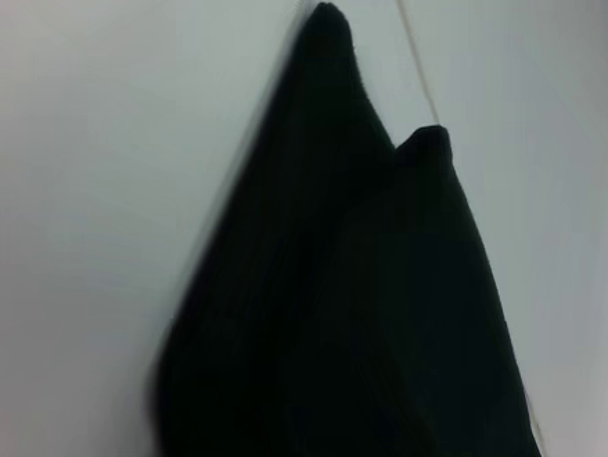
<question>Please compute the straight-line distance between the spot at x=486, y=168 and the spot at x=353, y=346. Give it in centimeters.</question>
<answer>About 21.2 cm apart.</answer>
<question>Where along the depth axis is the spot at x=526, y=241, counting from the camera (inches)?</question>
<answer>The camera is 18.5 in from the spot at x=526, y=241.</answer>
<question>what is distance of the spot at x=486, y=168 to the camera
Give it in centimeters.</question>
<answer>Estimated at 40.7 cm.</answer>
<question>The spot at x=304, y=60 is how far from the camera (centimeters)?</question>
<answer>Its depth is about 23.3 cm.</answer>
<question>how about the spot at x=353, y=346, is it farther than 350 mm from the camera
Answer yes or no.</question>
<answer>No.</answer>
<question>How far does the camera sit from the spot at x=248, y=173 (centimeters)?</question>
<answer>20.9 cm from the camera.</answer>
